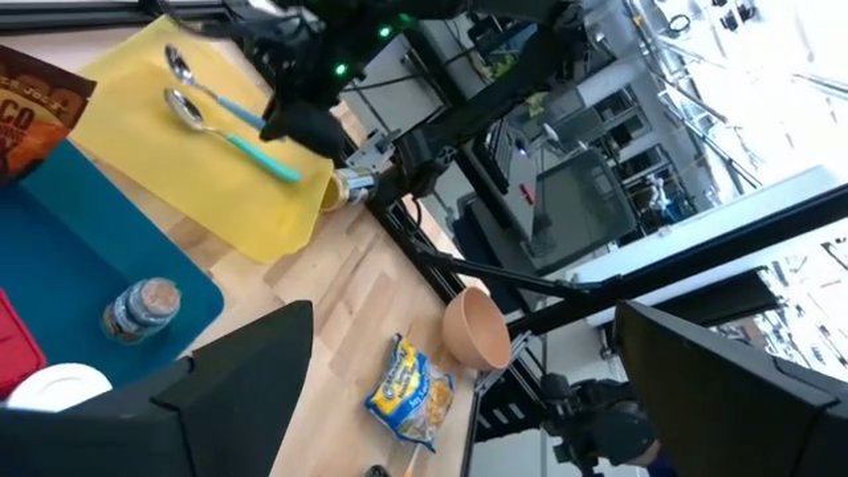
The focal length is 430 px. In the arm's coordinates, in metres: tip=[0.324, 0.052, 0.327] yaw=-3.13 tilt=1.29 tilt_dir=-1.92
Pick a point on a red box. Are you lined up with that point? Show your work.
Red box: at (21, 357)
Going straight down, the gripper lands: below the image
Offset right in the image ≈ -0.057 m
Offset up in the image ≈ 0.057 m
Image right, in the arm's axes = (cos(yaw), sin(yaw)) = (cos(-3.13), sin(-3.13)) = (-1.000, -0.012)
Image up, in the arm's axes = (-sin(yaw), cos(yaw)) = (0.012, -1.000)
Move = offset right · image right + offset up · image up = -0.057 · (-1.000, -0.012) + 0.057 · (0.012, -1.000) = (0.058, -0.056) m
Target = tip + move = (0.324, 0.052) + (0.058, -0.056) = (0.382, -0.004) m
Distance to move = √(0.058² + (-0.056)²) = 0.081 m
Lined up (within 0.02 m)? 0.081 ≥ 0.02, so no
